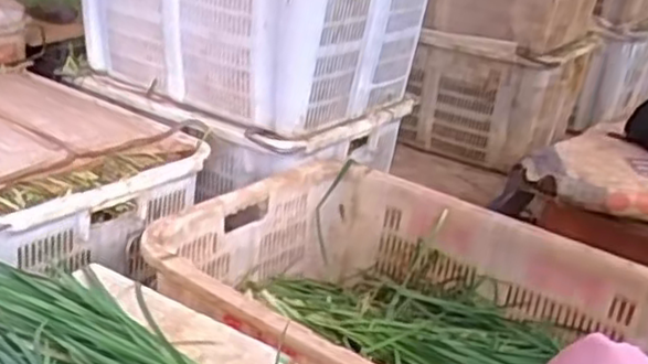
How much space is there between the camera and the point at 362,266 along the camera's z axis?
1414 millimetres

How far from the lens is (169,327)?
2.662 ft

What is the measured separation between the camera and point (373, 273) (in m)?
1.409

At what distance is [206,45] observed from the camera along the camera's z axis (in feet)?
4.930

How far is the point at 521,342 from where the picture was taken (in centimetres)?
112.5

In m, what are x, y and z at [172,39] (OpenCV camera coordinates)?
(-0.312, -0.292, 1.563)

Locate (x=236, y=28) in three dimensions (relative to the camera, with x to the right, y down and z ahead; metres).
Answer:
(-0.165, -0.286, 1.438)

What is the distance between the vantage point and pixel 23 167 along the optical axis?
116.6cm

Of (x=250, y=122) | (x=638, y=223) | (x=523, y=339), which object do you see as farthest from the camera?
(x=250, y=122)

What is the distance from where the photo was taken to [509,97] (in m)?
2.551

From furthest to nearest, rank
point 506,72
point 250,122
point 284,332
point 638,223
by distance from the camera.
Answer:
point 506,72, point 250,122, point 638,223, point 284,332

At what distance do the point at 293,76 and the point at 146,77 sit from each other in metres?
0.428

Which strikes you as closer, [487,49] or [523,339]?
[523,339]

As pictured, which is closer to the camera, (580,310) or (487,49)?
(580,310)

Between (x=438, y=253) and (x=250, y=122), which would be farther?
(x=250, y=122)

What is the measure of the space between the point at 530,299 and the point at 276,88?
57.9 centimetres

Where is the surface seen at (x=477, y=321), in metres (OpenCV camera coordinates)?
(0.227, 0.211, 1.179)

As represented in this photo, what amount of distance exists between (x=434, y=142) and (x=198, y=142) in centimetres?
151.0

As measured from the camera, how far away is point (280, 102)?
1448 millimetres

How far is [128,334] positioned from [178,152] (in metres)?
0.662

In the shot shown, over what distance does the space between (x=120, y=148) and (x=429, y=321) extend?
589 millimetres

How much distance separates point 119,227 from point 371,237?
1.485 ft

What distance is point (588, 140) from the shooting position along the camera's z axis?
1.559m
